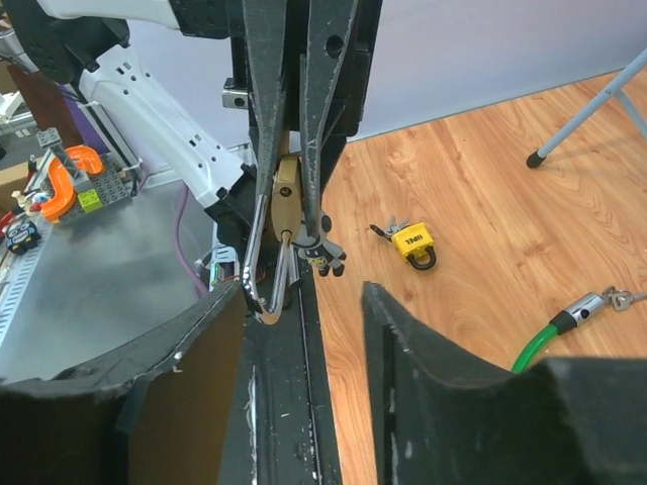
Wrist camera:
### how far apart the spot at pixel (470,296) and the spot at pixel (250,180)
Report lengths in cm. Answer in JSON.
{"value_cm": 30.0}

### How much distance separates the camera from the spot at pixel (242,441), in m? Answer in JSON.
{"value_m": 0.467}

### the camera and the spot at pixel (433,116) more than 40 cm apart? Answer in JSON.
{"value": true}

